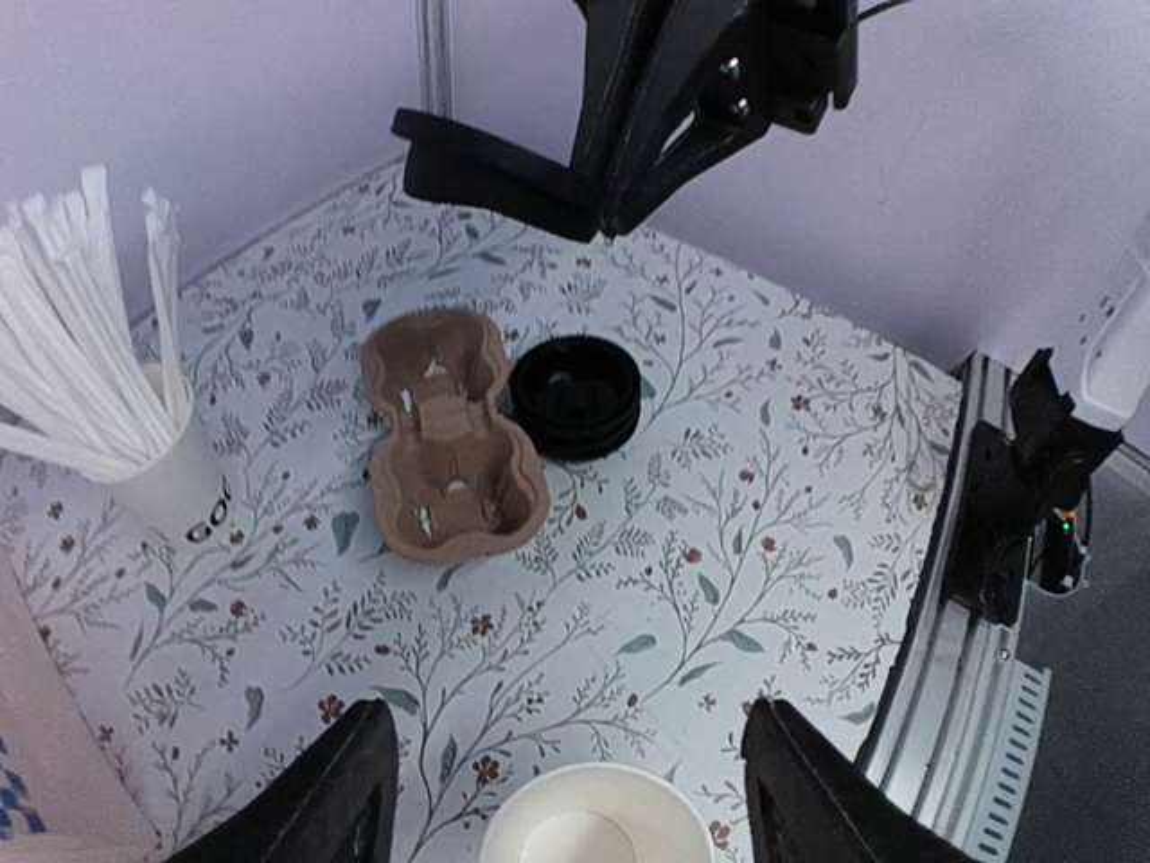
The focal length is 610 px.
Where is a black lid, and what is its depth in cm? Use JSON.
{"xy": [572, 385], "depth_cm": 43.1}
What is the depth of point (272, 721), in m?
0.299
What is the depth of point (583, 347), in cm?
43.5
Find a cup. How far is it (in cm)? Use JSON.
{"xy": [633, 808], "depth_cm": 23.1}
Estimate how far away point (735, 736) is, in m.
0.315
